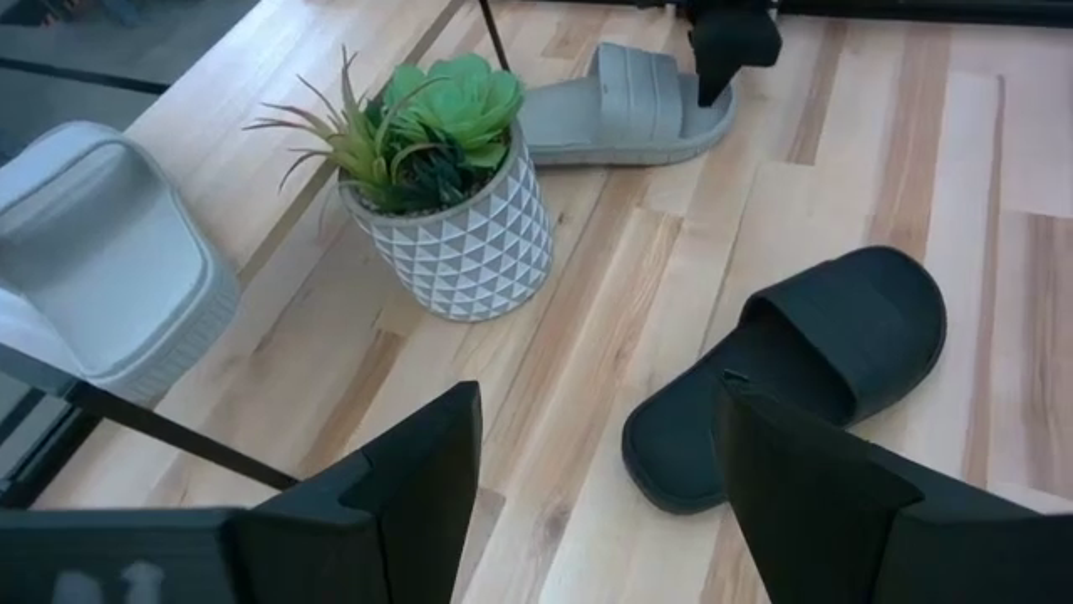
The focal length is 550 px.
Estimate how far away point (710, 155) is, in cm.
48.8
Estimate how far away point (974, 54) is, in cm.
49.0
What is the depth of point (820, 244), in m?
0.417
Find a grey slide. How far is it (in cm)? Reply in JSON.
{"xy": [622, 108], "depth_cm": 45.6}
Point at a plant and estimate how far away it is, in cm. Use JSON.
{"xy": [445, 183], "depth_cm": 31.9}
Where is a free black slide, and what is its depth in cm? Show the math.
Location: (788, 380)
Opposite edges: (624, 463), (935, 284)
Size in the image = √((935 - 624)² + (463 - 284)²) = 359 px
True size ≈ 23.2 cm
Distance = focal length · true size / size in the image = 550 · 23.2 / 359 = 35.5 cm
